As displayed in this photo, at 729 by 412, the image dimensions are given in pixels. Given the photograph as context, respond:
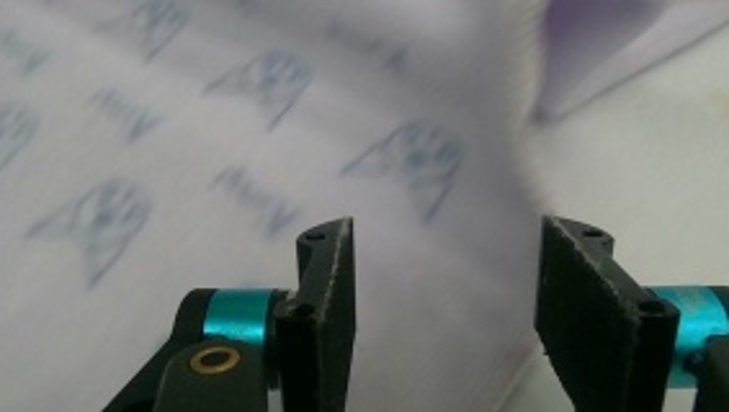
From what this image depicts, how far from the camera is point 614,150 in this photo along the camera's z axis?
14.4cm

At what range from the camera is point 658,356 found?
6.4cm

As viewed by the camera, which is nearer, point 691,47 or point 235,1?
point 691,47

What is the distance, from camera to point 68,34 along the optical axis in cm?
20.0

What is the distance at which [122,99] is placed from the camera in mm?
178

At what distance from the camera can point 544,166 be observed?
0.471 ft

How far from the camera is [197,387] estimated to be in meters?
0.064

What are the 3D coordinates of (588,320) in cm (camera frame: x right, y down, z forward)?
(3.1, 1.6, 7.6)

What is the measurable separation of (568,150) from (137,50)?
14.0 centimetres

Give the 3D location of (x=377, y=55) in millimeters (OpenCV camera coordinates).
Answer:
(4, -45, 172)

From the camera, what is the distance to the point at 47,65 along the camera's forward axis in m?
0.192

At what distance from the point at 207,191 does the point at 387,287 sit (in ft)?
0.187

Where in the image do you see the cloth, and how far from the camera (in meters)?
[104, 166], 0.162 meters

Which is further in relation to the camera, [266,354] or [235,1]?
[235,1]

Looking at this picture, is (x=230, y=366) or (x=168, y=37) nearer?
(x=230, y=366)

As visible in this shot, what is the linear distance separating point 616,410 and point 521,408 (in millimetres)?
45

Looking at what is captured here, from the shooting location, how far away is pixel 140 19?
20.1 centimetres

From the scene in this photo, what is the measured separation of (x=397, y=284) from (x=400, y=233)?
0.014m
